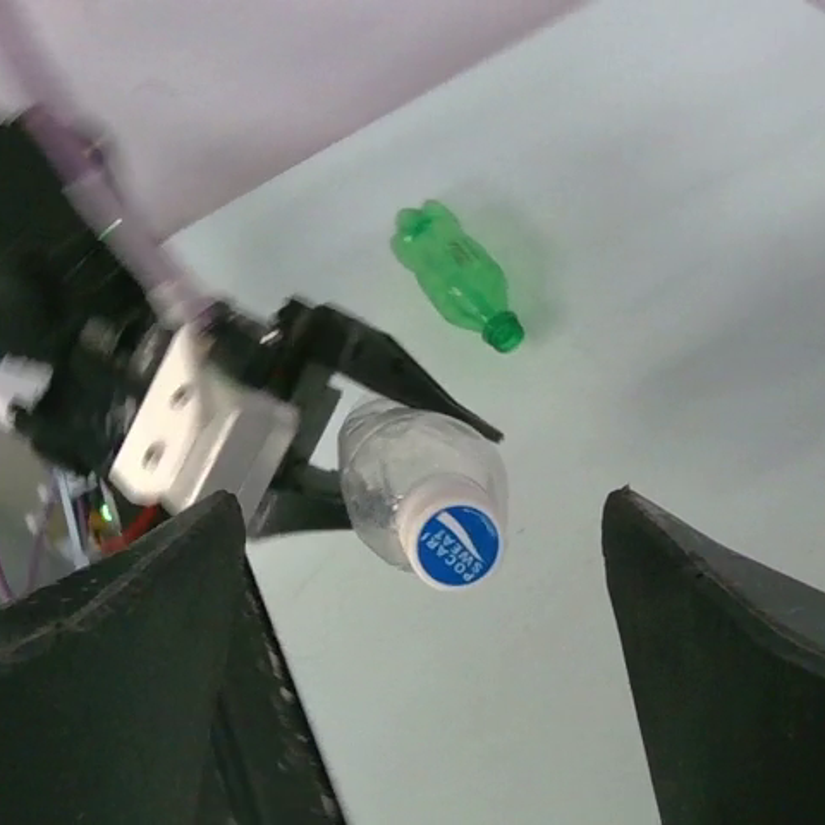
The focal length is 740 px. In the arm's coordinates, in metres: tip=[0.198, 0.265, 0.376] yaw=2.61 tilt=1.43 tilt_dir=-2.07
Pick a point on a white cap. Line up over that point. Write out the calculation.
White cap: at (451, 528)
Where the gripper would land: (546, 743)
Error right in the picture: about -0.005 m
Error up in the picture: about 0.022 m
Picture right, in the arm's axes = (cos(yaw), sin(yaw)) = (cos(2.61), sin(2.61)) = (-0.862, 0.507)
Picture up, in the arm's axes = (-sin(yaw), cos(yaw)) = (-0.507, -0.862)
Move = error right * picture right + error up * picture up = -0.005 * (-0.862, 0.507) + 0.022 * (-0.507, -0.862) = (-0.007, -0.021) m
Goal = tip + move = (0.198, 0.265) + (-0.007, -0.021) = (0.191, 0.244) m
Distance to move = sqrt((-0.007)^2 + (-0.021)^2) = 0.022 m
Lined up before moving (within 0.02 m)? 0.022 >= 0.02, so no
